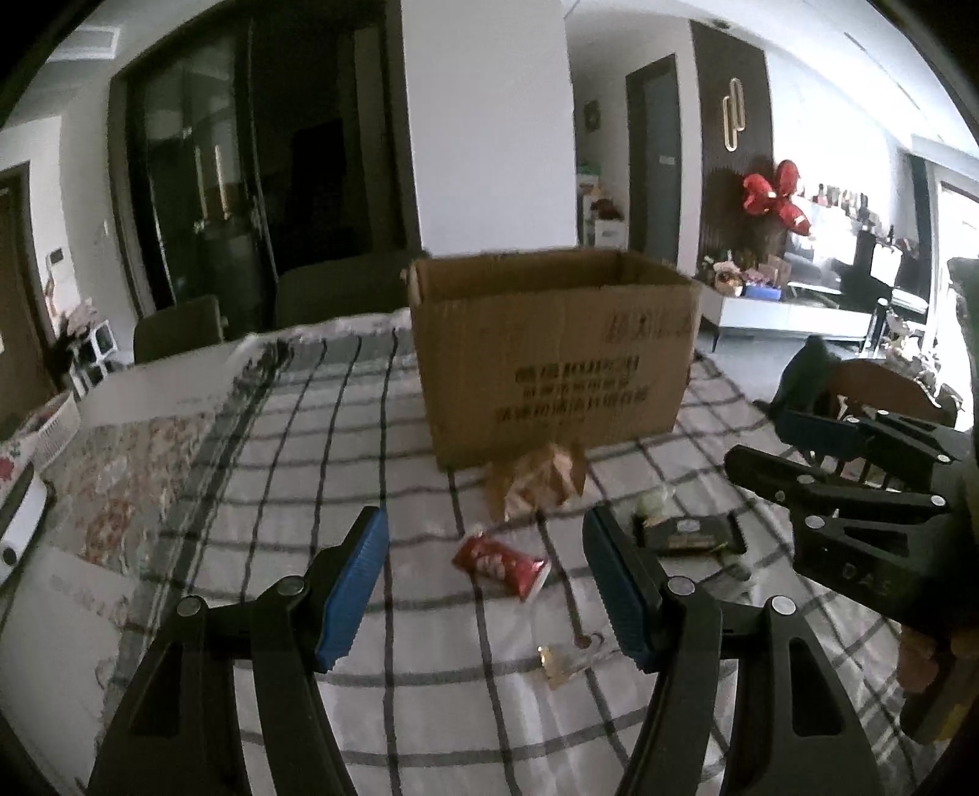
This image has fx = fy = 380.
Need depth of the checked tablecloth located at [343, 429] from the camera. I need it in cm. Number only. 38.0
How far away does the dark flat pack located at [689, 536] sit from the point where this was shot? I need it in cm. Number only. 23.0
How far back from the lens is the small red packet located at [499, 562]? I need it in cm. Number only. 22.4
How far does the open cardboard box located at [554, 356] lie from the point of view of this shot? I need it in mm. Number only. 264
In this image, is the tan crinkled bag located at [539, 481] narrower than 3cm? No
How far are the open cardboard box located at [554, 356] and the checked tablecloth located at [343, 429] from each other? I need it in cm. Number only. 23.7
